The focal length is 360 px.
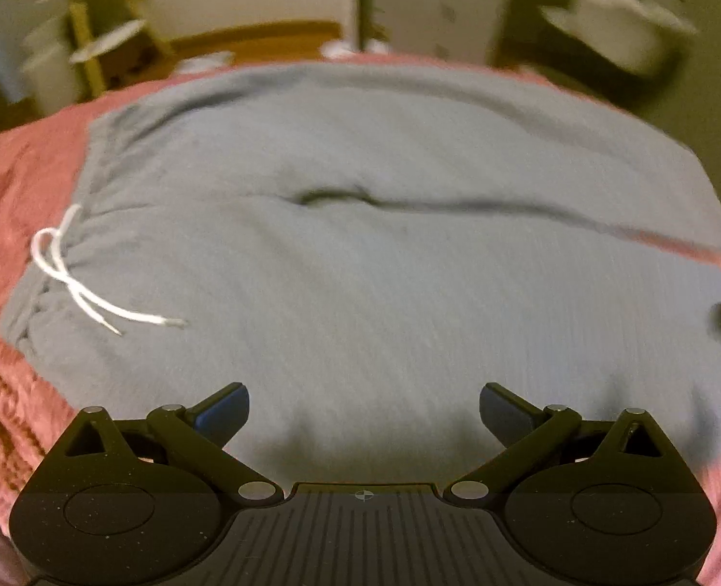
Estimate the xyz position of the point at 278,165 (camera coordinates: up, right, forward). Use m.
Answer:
(0.119, -0.076, 0.322)

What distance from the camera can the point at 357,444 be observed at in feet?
0.75

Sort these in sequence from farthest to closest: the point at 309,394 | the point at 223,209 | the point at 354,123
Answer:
the point at 354,123 → the point at 223,209 → the point at 309,394

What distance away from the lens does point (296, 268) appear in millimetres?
281

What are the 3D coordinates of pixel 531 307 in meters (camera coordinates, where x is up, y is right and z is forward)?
(-0.012, 0.139, 0.275)

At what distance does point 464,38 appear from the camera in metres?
1.18

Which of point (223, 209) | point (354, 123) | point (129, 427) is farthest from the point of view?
point (354, 123)

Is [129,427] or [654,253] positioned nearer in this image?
[129,427]

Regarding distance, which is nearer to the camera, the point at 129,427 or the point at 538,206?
the point at 129,427

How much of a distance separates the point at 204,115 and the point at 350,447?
370 mm

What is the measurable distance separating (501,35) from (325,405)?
160.3 cm

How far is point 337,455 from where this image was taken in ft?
0.74

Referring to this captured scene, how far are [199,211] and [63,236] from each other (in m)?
0.17

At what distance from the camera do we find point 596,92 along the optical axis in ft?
4.19

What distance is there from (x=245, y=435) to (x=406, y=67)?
17.22 inches

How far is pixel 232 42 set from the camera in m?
1.46

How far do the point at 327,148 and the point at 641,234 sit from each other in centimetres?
35.5

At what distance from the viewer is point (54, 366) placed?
228 millimetres

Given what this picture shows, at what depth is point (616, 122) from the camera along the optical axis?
1.327 feet

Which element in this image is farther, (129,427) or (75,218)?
(75,218)

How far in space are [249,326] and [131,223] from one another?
0.17 metres

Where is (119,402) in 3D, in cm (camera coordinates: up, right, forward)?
(-8.1, -18.3, 22.4)

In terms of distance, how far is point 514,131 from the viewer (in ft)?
1.14
